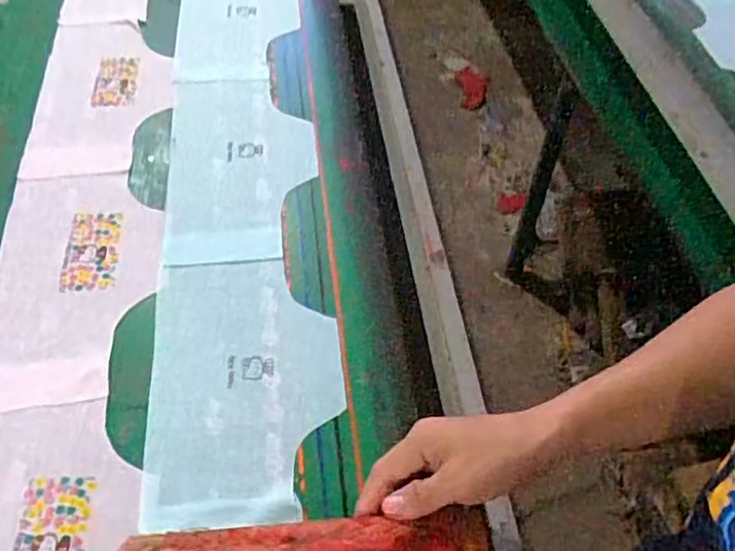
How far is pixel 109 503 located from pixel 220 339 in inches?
6.42

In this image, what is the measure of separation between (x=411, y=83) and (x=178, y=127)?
1645 mm

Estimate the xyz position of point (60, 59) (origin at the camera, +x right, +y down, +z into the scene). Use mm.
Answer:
(-395, -278, 823)

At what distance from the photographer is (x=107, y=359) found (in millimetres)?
567

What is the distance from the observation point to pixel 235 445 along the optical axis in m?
0.533

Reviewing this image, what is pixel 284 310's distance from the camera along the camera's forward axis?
2.001 feet

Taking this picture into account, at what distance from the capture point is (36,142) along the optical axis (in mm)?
726

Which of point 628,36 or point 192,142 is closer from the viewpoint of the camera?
point 192,142

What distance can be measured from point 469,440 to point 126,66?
2.141ft

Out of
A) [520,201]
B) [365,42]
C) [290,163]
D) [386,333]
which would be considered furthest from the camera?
[520,201]

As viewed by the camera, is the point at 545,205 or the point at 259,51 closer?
the point at 259,51

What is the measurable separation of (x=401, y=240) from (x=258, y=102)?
0.902 feet

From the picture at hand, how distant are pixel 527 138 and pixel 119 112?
5.674ft

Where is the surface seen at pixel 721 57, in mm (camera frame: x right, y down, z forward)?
(523, -323, 946)

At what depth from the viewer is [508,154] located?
87.27 inches

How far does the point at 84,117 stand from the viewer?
0.766 m

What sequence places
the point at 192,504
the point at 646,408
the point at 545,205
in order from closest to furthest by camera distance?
1. the point at 646,408
2. the point at 192,504
3. the point at 545,205

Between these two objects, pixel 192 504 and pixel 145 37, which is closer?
pixel 192 504

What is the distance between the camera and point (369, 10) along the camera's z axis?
3.079 feet

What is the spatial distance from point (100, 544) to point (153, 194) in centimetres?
36.4

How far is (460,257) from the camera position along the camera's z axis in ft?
6.005

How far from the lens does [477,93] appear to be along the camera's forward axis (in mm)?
2254

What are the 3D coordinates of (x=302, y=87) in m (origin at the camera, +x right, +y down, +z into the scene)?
(-0.085, -0.245, 0.836)
